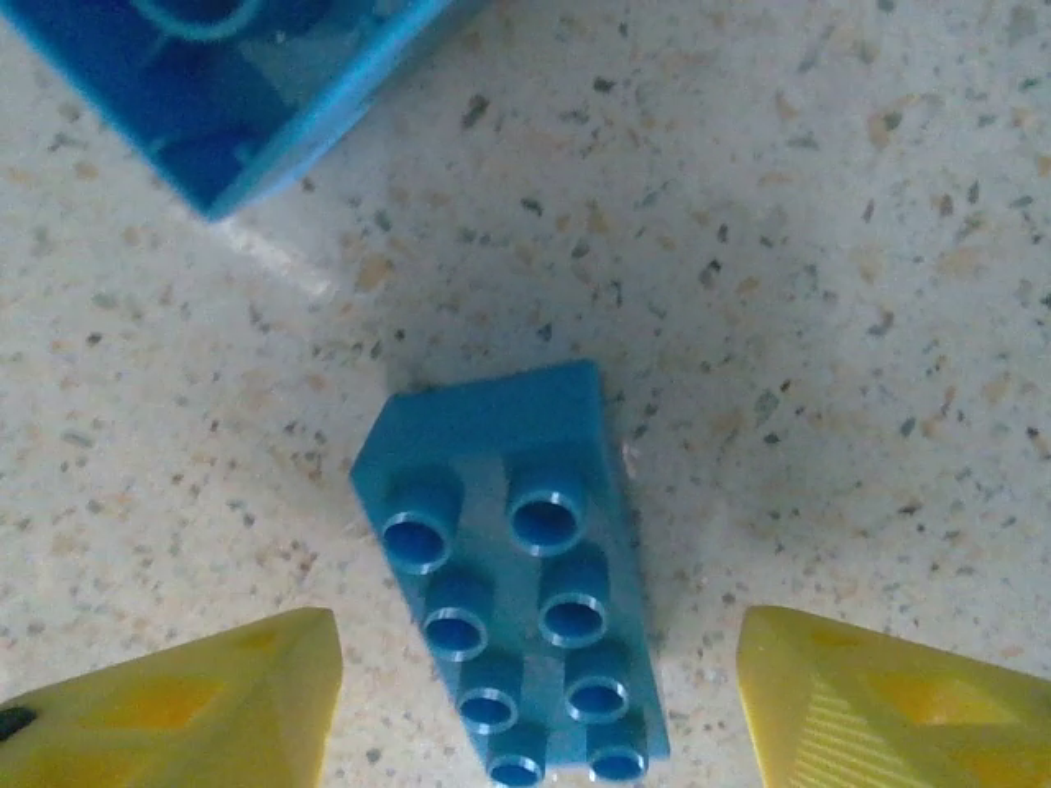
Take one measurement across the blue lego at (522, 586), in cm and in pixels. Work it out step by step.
Physical size ≈ 3.2 cm
Edge pixels: (411, 610), (636, 562)
Size in the image = √((636 − 411)² + (610 − 562)²) = 230 px
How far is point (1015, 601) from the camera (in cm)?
10.6
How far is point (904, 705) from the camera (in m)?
0.071
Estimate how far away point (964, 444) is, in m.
0.092
